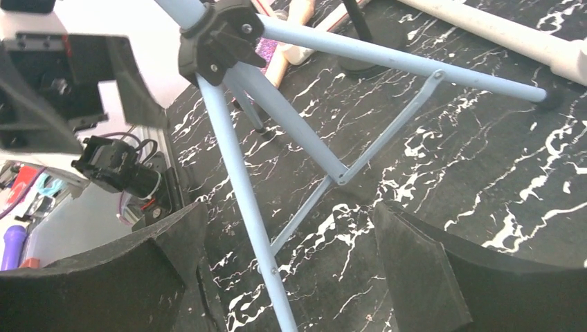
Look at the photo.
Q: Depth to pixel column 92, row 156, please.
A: It's about 50.4cm away.
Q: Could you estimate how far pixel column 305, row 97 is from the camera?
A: Around 50.4cm.
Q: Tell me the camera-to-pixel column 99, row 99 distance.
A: Close to 33.9cm.
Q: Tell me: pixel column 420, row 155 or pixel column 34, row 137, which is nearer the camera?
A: It's pixel column 34, row 137.
